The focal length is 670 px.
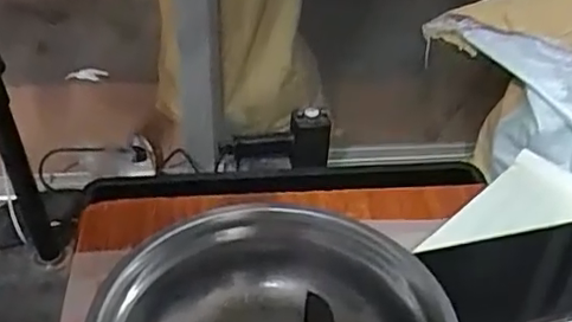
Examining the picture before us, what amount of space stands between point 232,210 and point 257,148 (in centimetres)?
76.7

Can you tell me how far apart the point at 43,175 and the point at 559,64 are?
0.985 m

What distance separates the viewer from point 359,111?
5.218ft

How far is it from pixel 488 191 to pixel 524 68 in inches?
24.19

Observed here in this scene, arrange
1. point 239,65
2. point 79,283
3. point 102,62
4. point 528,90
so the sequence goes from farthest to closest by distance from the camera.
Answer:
point 102,62 → point 239,65 → point 528,90 → point 79,283

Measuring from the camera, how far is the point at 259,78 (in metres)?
1.325

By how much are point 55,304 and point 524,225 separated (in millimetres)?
910

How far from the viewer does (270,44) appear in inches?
50.90

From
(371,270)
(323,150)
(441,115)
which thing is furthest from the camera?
(441,115)

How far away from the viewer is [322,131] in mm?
1191

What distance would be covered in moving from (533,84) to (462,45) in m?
0.144

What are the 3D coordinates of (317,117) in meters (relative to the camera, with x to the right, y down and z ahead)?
(0.056, -0.076, 1.190)

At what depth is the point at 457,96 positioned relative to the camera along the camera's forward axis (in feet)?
4.730

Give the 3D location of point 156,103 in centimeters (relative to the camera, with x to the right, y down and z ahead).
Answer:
(-30.6, -13.6, 159.1)

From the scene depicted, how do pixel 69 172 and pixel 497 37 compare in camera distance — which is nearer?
pixel 497 37

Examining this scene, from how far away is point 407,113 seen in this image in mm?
1531

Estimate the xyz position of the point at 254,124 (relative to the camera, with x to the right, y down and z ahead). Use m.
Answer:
(-0.065, -0.073, 1.364)

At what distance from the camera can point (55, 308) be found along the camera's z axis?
1168mm

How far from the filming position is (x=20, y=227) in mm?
1228

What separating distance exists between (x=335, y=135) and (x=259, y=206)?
3.567ft

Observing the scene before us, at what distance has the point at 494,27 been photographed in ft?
3.579

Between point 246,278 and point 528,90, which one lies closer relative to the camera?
point 246,278

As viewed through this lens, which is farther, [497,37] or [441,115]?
[441,115]
